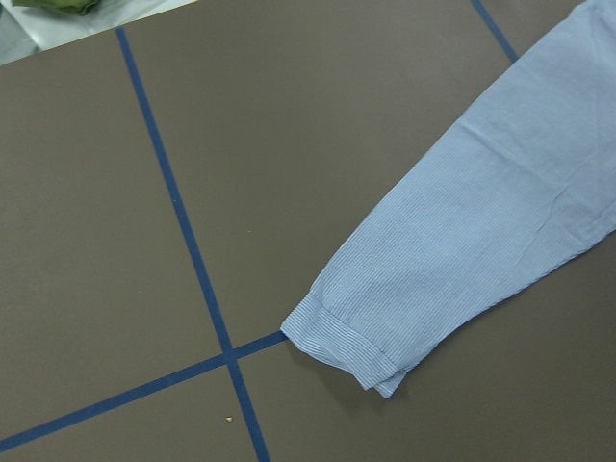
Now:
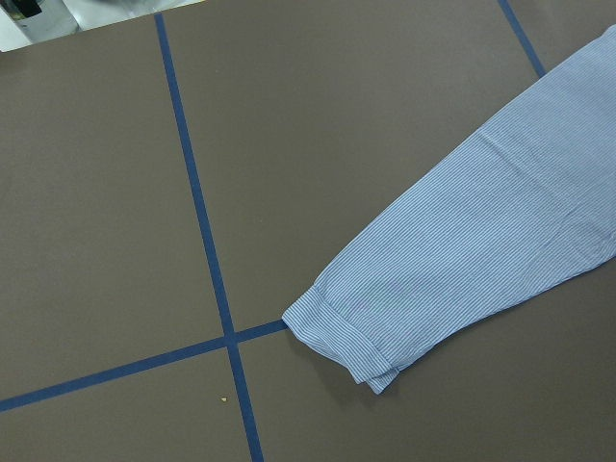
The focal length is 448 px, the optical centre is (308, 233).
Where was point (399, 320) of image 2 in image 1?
[401, 319]
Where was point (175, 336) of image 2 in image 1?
[171, 359]
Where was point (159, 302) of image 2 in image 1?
[151, 326]
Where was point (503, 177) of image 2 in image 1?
[489, 165]
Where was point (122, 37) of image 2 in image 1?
[86, 53]
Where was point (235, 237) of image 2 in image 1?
[224, 250]
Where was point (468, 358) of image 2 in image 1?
[473, 351]
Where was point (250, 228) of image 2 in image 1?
[239, 240]
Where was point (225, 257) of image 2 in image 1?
[216, 272]
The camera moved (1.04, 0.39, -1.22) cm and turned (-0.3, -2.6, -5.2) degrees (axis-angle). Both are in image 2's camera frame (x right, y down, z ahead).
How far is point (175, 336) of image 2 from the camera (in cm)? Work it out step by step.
In image 1: (171, 359)
Lens distortion: small
Corrected for the turn = (171, 359) rotated by (0.3, 2.6, 5.2) degrees = (183, 343)
Parallax in x = 183 - 175 = 8 px, too small to triangulate
Depth by eye ≈ 42.7 cm
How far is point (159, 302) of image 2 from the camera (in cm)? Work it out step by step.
In image 1: (151, 326)
Lens distortion: small
Corrected for the turn = (151, 326) rotated by (0.3, 2.6, 5.2) degrees = (166, 309)
Parallax in x = 166 - 159 = 7 px, too small to triangulate
Depth by eye ≈ 43.7 cm
